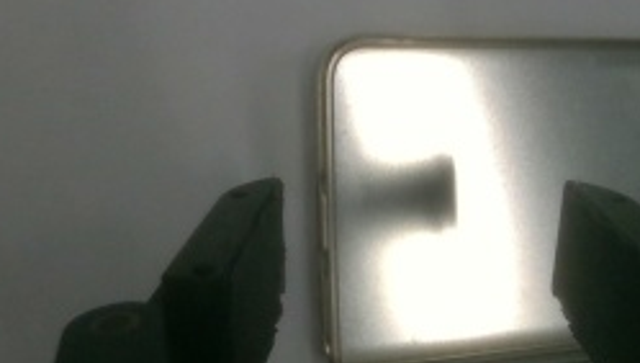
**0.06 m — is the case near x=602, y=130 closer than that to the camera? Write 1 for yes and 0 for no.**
0

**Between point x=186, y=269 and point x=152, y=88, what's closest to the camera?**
point x=186, y=269

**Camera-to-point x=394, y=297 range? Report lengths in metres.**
0.136

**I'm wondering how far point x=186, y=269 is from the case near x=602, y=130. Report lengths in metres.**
0.114

